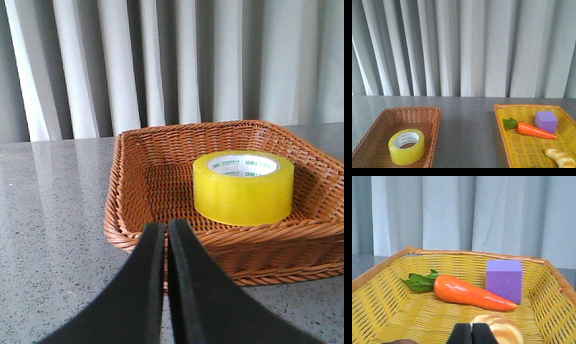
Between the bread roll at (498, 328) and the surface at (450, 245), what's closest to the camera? The bread roll at (498, 328) is closer to the camera.
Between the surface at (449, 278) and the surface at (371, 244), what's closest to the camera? The surface at (449, 278) is closer to the camera.
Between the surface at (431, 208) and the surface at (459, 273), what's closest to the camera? The surface at (459, 273) is closer to the camera.
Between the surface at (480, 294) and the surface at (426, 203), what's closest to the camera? The surface at (480, 294) is closer to the camera.
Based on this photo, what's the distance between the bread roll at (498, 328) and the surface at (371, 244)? About 57.2 centimeters, straight-line.
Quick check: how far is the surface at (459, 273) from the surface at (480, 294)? approx 10.6 centimeters
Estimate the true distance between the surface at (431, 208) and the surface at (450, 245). 10.7 centimeters
